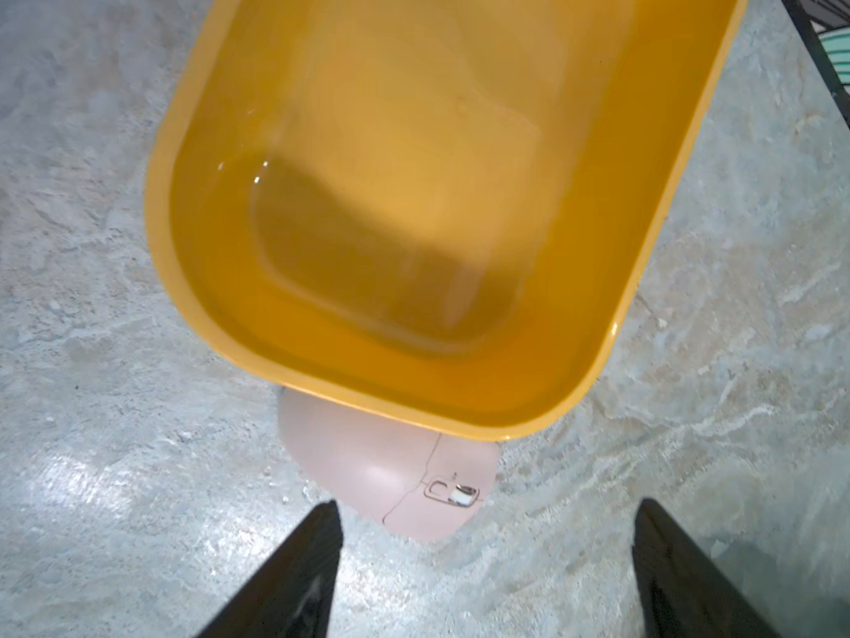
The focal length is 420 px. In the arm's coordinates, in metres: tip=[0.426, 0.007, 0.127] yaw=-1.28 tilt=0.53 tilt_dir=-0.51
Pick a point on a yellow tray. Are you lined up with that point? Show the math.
Yellow tray: at (426, 135)
Spot straight below the gripper: (427, 417)
Gap right in the image ~ 0.018 m
Gap up in the image ~ 0.101 m
Image right, in the arm's axes = (cos(yaw), sin(yaw)) = (cos(-1.28), sin(-1.28)) = (0.287, -0.958)
Image up, in the arm's axes = (-sin(yaw), cos(yaw)) = (0.958, 0.287)
Move = gap right * image right + gap up * image up = 0.018 * (0.287, -0.958) + 0.101 * (0.958, 0.287) = (0.102, 0.012) m
Goal = tip + move = (0.426, 0.007) + (0.102, 0.012) = (0.528, 0.019) m
Length of the move = sqrt(0.102**2 + 0.012**2) = 0.103 m
Lined up (within 0.02 m)? 0.103 >= 0.02, so no
